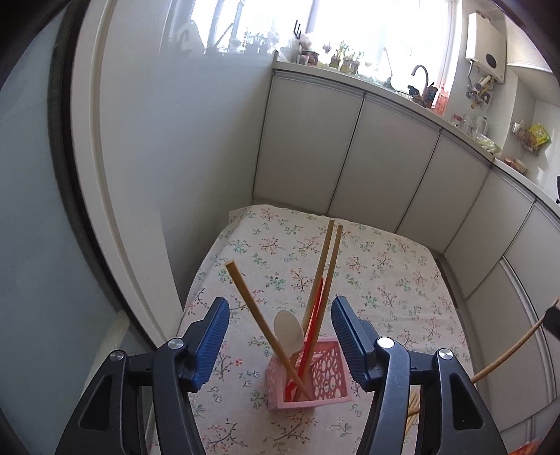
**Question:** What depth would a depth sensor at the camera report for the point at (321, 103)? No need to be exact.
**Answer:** The camera is 30 in from the point at (321, 103).

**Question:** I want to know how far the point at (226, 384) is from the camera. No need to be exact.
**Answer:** About 10 in from the camera.

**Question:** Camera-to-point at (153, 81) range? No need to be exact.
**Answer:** Looks like 8 in.

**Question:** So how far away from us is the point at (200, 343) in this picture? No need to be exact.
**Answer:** It's 3 in away.

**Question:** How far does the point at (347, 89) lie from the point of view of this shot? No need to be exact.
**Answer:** Roughly 28 in from the viewpoint.

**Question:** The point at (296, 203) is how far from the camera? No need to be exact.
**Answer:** Depth: 43 in.

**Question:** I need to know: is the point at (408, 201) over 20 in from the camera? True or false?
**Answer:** true

